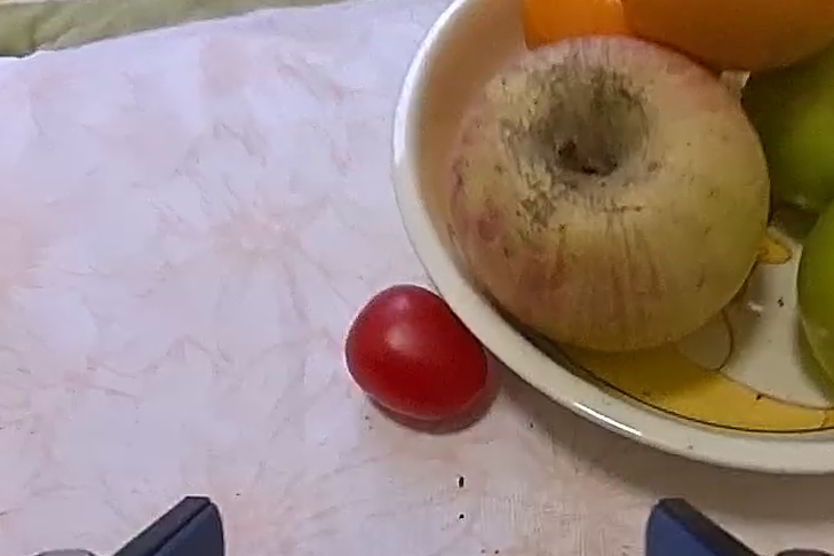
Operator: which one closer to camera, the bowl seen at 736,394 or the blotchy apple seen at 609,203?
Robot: blotchy apple
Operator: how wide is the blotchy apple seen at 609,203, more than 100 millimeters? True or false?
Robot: false
